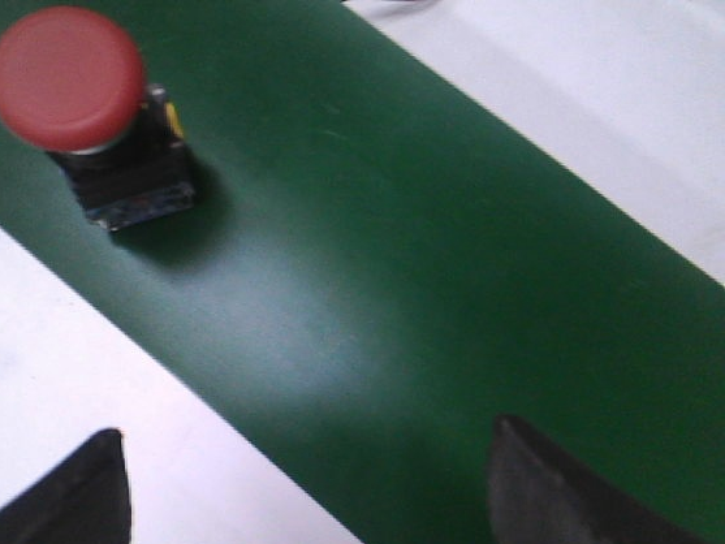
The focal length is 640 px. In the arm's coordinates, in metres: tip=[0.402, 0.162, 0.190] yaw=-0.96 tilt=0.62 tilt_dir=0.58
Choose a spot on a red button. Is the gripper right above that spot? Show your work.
Red button: pixel (67, 78)
Going straight down, the gripper lands at: (312, 470)
Gap right in the picture ≈ -0.056 m
Gap up in the picture ≈ 0.088 m
Picture right, in the arm's axes = (cos(yaw), sin(yaw)) = (cos(-0.96), sin(-0.96)) = (0.574, -0.819)
Picture up, in the arm's axes = (-sin(yaw), cos(yaw)) = (0.819, 0.574)
Move = gap right × picture right + gap up × picture up = -0.056 × (0.574, -0.819) + 0.088 × (0.819, 0.574) = (0.040, 0.096) m
Goal = tip + move = (0.402, 0.162) + (0.040, 0.096) = (0.442, 0.258) m
Distance to move = √(0.040² + 0.096²) = 0.104 m
Lined up (within 0.02 m)? 0.104 ≥ 0.02, so no
